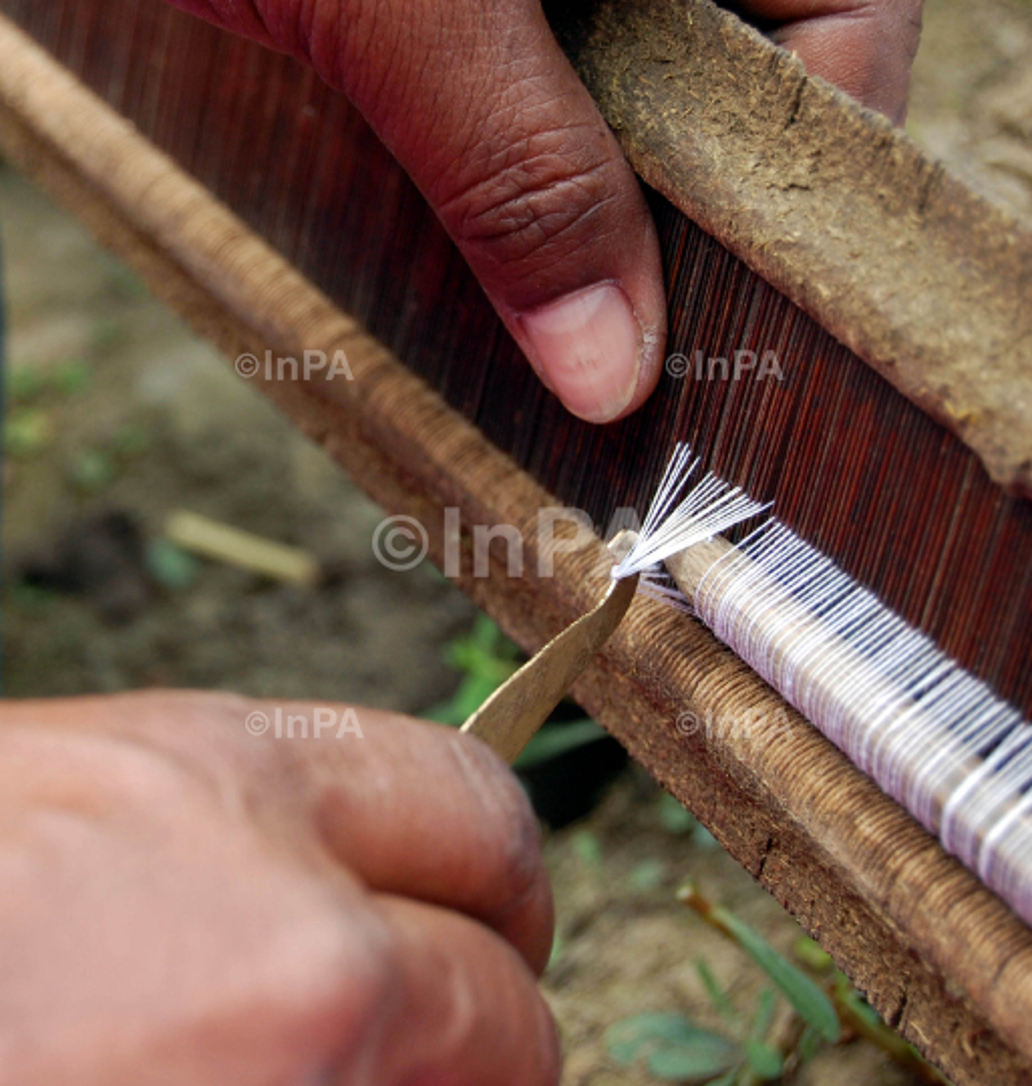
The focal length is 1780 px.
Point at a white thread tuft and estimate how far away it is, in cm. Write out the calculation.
Location: (684, 515)
Edges: (614, 578), (723, 481)
Size in the image = sqrt((723 - 614)^2 + (578 - 481)^2) = 146 px
Physical size ≈ 1.9 cm
Depth = focal length * physical size / size in the image = 1780 * 1.9 / 146 = 23.2 cm
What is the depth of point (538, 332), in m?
0.250
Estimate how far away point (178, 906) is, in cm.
16.7
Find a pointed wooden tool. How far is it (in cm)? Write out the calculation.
Location: (548, 676)
Edges: (487, 745), (636, 576)
Size in the image = sqrt((636 - 487)^2 + (745 - 576)^2) = 225 px
Physical size ≈ 2.7 cm
Depth = focal length * physical size / size in the image = 1780 * 2.7 / 225 = 21.4 cm
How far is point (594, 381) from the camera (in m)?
0.241
